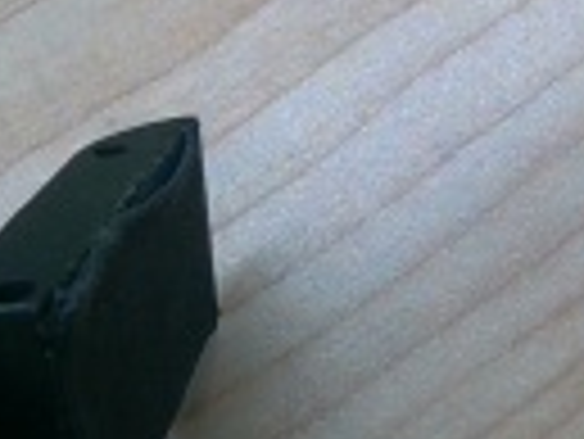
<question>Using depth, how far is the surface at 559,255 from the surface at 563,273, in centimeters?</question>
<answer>0.2cm</answer>
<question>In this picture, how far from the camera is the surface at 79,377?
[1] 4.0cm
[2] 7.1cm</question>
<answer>2</answer>
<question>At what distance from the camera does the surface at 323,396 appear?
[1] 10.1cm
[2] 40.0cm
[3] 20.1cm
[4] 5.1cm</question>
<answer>1</answer>
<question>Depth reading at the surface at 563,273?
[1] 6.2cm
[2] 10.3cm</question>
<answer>2</answer>
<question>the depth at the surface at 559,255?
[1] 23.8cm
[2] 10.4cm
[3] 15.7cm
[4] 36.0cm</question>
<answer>2</answer>
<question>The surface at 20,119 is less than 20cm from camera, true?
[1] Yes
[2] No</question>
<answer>1</answer>
